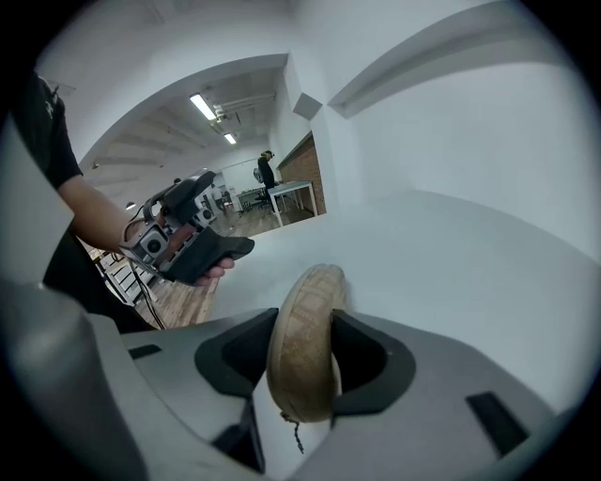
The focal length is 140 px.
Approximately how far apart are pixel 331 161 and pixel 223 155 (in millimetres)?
5636

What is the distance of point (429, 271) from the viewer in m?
0.206

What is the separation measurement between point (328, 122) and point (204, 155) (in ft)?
19.686

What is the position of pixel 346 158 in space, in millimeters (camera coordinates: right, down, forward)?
(395, -748, 1155)

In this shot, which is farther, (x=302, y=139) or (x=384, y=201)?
(x=302, y=139)

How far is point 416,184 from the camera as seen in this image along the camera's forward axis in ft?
2.193

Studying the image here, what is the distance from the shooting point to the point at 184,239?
0.558 ft

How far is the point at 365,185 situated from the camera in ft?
3.720

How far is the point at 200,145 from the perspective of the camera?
4.310 metres

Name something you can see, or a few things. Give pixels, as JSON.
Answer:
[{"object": "beige shoe", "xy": [305, 315]}, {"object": "short dark cord", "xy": [297, 438]}]

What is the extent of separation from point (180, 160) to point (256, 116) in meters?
3.583

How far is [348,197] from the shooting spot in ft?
4.313

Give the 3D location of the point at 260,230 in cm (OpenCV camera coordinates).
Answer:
(-97.3, -22.5, 318.9)

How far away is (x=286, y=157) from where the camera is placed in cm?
339.8

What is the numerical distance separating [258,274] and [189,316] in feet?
5.145

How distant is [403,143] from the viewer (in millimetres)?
635

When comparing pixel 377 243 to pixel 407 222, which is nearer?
pixel 377 243

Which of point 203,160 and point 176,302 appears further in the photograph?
point 203,160
